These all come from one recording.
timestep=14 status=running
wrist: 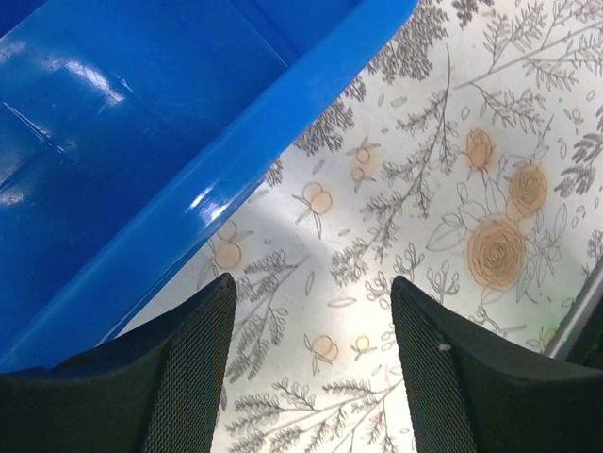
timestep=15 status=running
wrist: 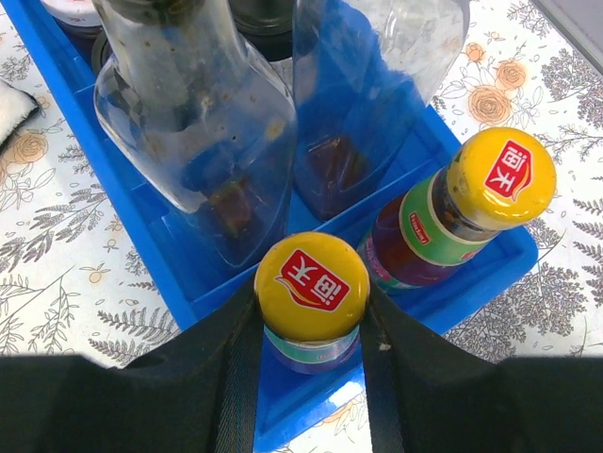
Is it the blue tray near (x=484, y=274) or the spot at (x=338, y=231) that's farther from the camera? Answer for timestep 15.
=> the spot at (x=338, y=231)
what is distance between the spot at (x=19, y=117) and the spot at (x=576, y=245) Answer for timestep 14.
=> 28.0 centimetres
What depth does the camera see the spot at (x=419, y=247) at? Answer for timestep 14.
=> 19.8 centimetres
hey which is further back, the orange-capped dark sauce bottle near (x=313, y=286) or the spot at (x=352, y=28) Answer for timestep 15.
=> the spot at (x=352, y=28)
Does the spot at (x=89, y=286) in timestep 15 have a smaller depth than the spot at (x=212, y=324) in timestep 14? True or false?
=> false
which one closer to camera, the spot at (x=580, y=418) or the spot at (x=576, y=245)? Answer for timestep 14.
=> the spot at (x=580, y=418)
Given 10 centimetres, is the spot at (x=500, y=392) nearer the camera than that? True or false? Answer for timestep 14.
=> true
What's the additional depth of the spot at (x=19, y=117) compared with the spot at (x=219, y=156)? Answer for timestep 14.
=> 6.2 centimetres
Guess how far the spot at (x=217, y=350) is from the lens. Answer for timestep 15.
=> 8.1 centimetres
